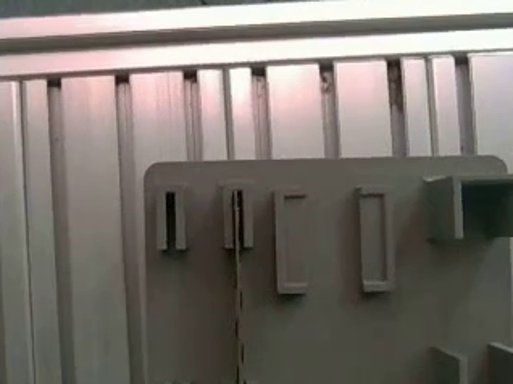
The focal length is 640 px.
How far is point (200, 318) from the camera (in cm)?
36.1
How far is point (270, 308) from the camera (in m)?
0.36
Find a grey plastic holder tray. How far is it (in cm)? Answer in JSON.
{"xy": [375, 260], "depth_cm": 35.2}
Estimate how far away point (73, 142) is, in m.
0.37
